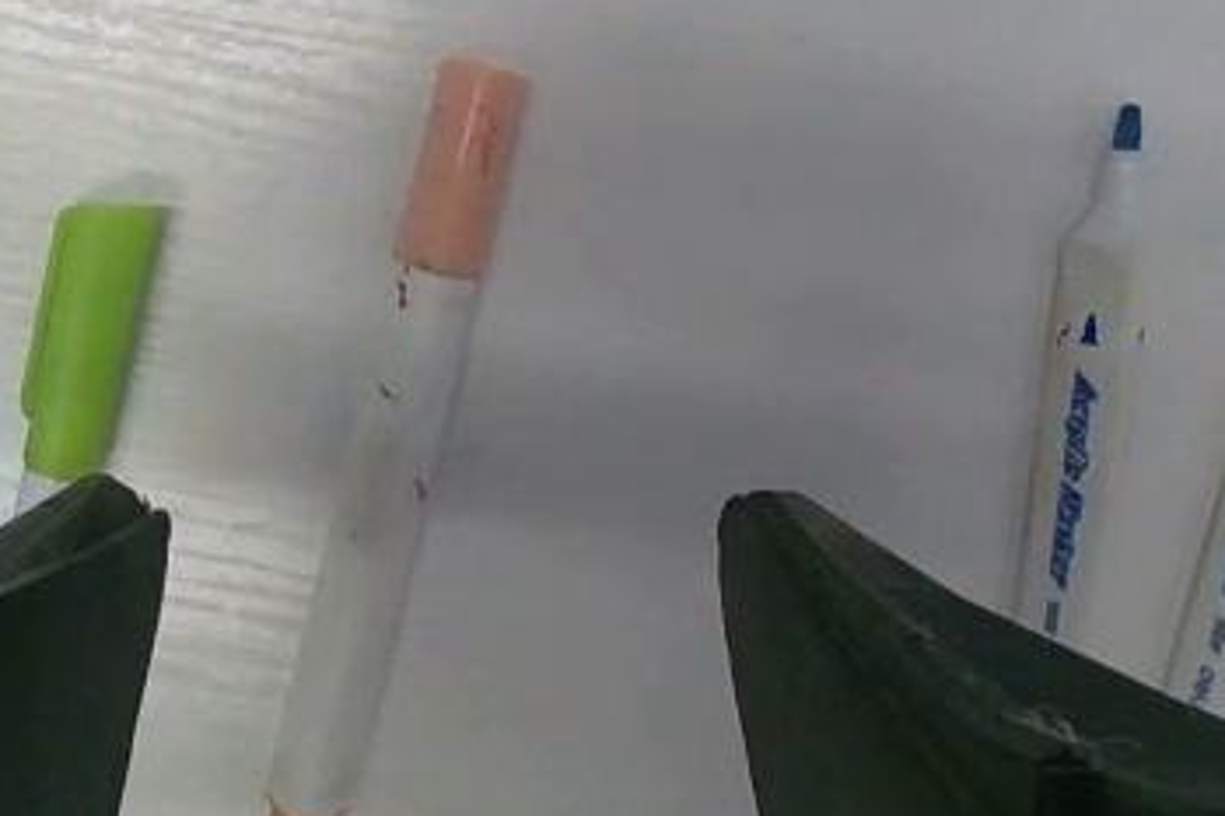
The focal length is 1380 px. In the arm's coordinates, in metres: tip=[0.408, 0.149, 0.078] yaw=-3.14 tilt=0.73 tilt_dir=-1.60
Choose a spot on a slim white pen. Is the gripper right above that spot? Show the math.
Slim white pen: pixel (365, 593)
Going straight down, the gripper lands at: (430, 410)
Gap right in the picture ≈ -0.009 m
Gap up in the picture ≈ -0.029 m
Picture right, in the arm's axes = (cos(yaw), sin(yaw)) = (cos(-3.14), sin(-3.14)) = (-1.000, -0.002)
Picture up, in the arm's axes = (-sin(yaw), cos(yaw)) = (0.002, -1.000)
Move = gap right × picture right + gap up × picture up = -0.009 × (-1.000, -0.002) + (-0.029) × (0.002, -1.000) = (0.009, 0.029) m
Target = tip + move = (0.408, 0.149) + (0.009, 0.029) = (0.417, 0.178) m
Distance to move = √(0.009² + 0.029²) = 0.030 m
Lined up (within 0.02 m)? 0.030 ≥ 0.02, so no
